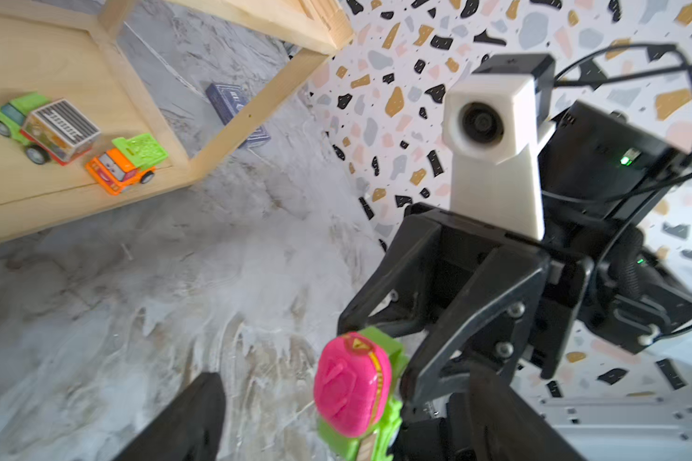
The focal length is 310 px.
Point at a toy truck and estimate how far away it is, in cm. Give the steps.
Location: (122, 167)
Opposite edges: (114, 147), (146, 182)
Size in pixels = √((146 - 114)² + (182 - 147)²) = 47 px
Physical size ≈ 3.6 cm
Distance from the camera = focal length × physical size / size in pixels = 310 × 3.6 / 47 = 23.7 cm
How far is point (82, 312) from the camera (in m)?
0.22
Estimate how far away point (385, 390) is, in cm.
11.4
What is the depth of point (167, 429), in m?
0.07
